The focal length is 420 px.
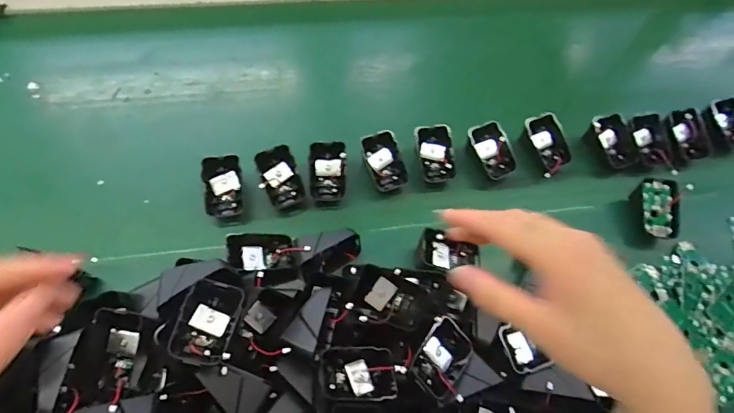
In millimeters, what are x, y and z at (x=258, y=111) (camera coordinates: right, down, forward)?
(-149, -129, 581)

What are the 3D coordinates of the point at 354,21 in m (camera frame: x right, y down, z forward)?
(-0.020, -0.290, 0.668)

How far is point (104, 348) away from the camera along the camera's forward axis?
1.182 ft

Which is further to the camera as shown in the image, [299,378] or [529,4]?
[529,4]

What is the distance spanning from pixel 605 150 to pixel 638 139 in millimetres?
60

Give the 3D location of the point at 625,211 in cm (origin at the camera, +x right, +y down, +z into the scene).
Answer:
(31.7, 0.7, 52.0)

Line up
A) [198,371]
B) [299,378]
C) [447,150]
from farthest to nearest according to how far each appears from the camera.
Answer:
[447,150]
[299,378]
[198,371]

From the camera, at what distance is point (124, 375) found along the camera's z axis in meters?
0.347

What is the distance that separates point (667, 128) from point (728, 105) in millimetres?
108

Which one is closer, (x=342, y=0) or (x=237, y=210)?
(x=237, y=210)

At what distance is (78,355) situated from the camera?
348mm

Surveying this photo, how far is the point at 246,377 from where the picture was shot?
1.164 ft

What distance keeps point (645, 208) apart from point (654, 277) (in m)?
0.079

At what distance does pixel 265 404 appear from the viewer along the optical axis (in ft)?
1.203

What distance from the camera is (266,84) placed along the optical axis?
0.606m

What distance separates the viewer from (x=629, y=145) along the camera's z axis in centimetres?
54.8

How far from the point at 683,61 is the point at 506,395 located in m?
0.660

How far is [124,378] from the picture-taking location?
0.346 metres

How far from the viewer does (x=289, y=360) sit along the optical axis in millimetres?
381

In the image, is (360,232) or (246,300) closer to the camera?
(246,300)

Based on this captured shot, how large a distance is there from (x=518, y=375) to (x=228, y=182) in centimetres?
36.2

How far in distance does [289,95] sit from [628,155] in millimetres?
460

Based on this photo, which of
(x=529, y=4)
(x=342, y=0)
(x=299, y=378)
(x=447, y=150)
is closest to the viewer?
(x=299, y=378)
